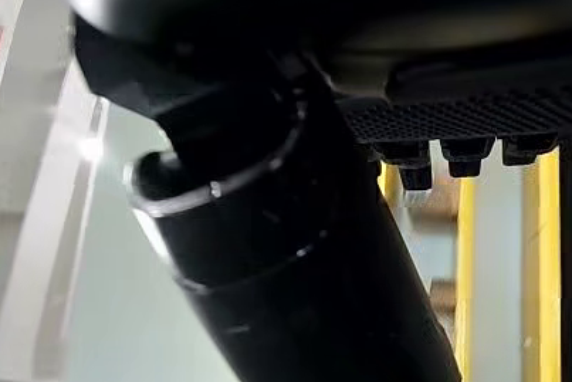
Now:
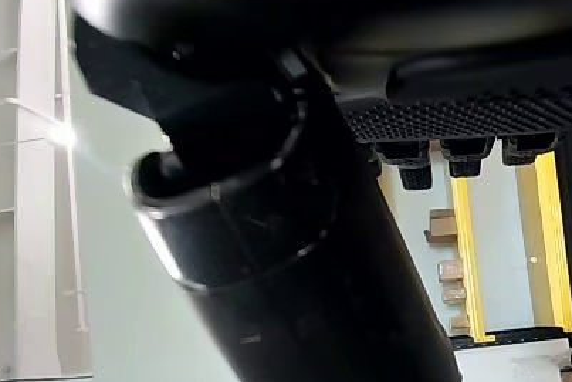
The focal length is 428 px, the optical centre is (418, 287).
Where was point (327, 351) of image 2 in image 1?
on the gripper
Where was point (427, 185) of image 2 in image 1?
on the gripper
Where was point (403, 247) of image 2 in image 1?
on the gripper
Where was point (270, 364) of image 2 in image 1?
on the gripper
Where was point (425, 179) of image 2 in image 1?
on the gripper
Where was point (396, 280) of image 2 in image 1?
on the gripper
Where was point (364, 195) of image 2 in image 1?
on the gripper
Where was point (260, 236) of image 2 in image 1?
on the gripper
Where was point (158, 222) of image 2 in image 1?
on the gripper
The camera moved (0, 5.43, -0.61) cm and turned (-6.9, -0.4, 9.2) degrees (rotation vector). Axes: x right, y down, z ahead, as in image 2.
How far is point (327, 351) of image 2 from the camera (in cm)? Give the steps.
Same point in image 1: it moves with the camera, so can't triangulate
Depth ≈ 6.2 cm
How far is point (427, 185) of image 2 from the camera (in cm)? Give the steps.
Same point in image 1: it moves with the camera, so can't triangulate
Depth ≈ 13.9 cm
